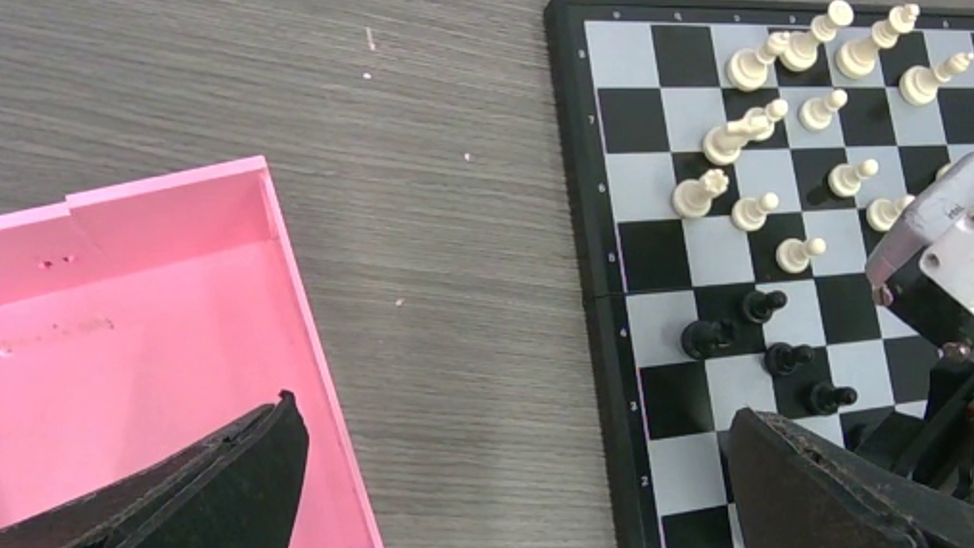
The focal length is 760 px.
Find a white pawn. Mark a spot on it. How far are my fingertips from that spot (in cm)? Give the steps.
Where the fingertips would meet: pixel (520, 427), depth ≈ 14.9 cm
White pawn: pixel (802, 47), depth ≈ 36.1 cm
Ahead = object depth - fingertip depth = 36.1 - 14.9 = 21.2 cm
Right of the fingertips ≈ 13.1 cm
Down from the fingertips ≈ -15.7 cm
Straight-line distance = sqrt(ahead^2 + right^2 + down^2) = sqrt(21.2^2 + 13.1^2 + (-15.7)^2) = 29.5 cm
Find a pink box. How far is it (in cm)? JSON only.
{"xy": [102, 325], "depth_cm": 28.5}
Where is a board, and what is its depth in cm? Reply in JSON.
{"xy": [640, 81], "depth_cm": 34.5}
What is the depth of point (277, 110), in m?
0.316
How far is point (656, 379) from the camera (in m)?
0.323
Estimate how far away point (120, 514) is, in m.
0.088
